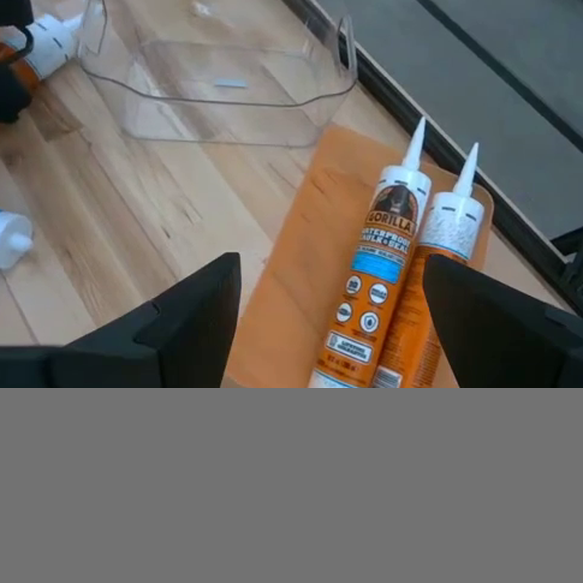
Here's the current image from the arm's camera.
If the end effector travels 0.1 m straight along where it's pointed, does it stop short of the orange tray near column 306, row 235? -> yes
